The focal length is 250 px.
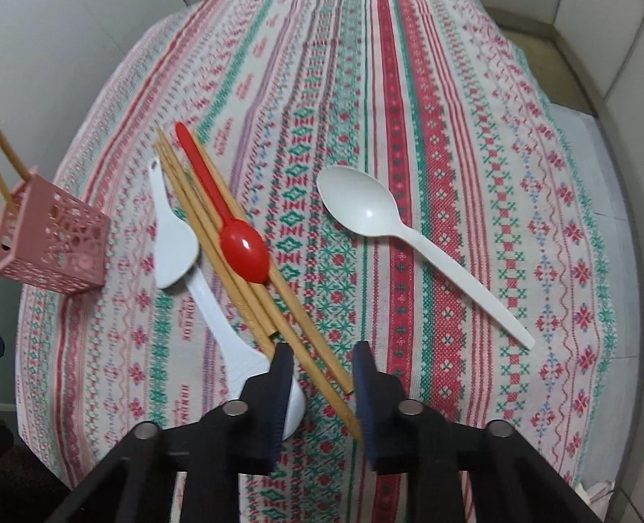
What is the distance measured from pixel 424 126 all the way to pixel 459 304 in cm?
12.9

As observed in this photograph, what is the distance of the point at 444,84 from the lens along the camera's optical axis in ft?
0.58

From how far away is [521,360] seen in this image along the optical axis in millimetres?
133

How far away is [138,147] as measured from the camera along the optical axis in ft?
0.80

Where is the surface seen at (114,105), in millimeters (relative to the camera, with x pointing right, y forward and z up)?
(-347, 301, 269)

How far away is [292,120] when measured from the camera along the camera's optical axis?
202 millimetres

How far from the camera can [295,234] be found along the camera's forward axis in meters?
0.18

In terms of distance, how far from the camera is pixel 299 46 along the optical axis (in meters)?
0.23

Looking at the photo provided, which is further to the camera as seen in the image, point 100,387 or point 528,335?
point 100,387

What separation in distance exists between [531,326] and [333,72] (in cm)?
25.8

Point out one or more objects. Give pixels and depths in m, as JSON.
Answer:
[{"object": "white spoon", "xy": [362, 205], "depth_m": 0.164}]

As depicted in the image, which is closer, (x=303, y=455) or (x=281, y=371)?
(x=281, y=371)

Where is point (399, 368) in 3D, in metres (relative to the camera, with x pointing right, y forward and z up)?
(0.044, 0.149, -0.059)

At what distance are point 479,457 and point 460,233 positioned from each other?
12.8cm

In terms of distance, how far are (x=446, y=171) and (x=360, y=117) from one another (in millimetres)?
78

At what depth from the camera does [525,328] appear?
5.34 inches

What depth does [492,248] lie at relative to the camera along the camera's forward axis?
0.15 metres

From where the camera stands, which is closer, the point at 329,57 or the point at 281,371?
the point at 281,371
